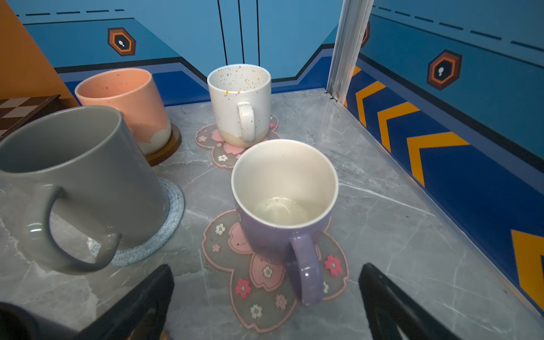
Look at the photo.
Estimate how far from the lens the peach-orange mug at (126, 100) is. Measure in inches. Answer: 9.1 in.
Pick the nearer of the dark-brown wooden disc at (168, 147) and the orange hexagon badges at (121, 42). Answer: The dark-brown wooden disc.
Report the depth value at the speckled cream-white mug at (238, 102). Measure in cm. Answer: 24.7 cm.
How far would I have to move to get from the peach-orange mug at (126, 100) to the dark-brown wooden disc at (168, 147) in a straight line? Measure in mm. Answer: 88 mm.
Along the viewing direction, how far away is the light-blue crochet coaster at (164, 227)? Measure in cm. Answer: 21.9 cm.
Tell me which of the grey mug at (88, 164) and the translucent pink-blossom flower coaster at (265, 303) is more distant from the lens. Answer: The translucent pink-blossom flower coaster.
